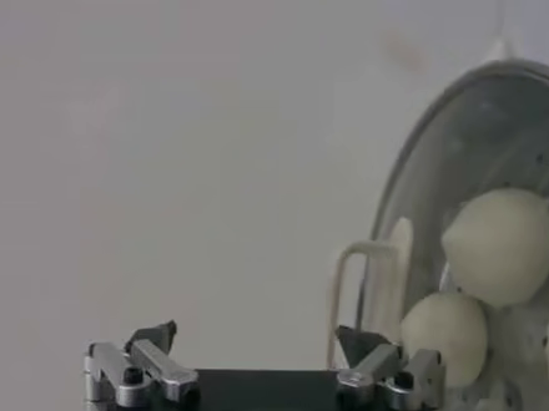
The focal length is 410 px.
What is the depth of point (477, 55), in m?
0.590
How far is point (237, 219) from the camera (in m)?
0.604
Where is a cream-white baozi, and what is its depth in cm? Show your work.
Position in the image: (498, 238)
Edges: (486, 194), (518, 301)
Apparent size = sqrt((518 - 486)^2 + (301 - 194)^2) = 112 px
Actual size: about 7.2 cm
Distance = focal length * actual size / apparent size = 410 * 7.2 / 112 = 26.4 cm
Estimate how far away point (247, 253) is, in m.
0.600
